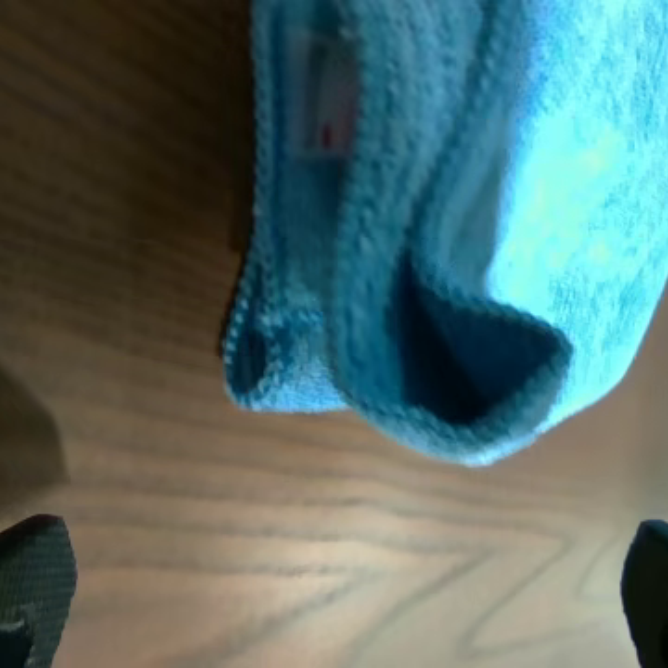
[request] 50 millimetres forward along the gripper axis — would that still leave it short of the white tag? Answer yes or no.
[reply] no
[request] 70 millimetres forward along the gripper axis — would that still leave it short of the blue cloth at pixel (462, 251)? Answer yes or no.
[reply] no
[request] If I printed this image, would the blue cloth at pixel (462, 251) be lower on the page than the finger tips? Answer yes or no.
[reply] no
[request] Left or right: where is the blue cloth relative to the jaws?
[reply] right
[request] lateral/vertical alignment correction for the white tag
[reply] left: 2 millimetres, up: 69 millimetres
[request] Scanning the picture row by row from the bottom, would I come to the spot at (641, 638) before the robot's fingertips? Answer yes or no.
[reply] yes
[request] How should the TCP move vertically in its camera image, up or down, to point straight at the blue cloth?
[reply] up
